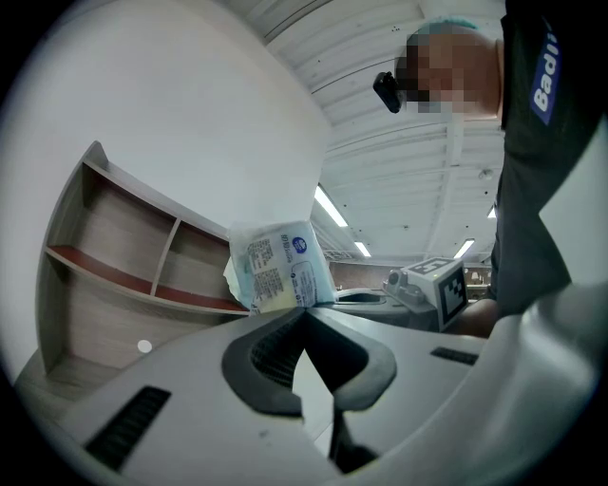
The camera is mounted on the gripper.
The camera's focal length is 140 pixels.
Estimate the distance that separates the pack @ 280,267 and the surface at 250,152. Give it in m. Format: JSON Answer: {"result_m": 0.69}
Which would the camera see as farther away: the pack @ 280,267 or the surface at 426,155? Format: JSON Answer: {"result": "surface at 426,155"}
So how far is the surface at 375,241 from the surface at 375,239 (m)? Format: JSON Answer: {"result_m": 0.18}
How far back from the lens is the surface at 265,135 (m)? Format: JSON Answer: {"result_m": 0.66}
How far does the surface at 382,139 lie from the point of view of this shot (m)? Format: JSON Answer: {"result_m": 1.40}
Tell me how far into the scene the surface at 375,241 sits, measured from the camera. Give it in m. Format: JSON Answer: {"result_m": 4.22}
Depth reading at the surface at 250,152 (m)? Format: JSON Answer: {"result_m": 0.59}
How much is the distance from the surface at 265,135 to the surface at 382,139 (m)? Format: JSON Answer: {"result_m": 1.53}
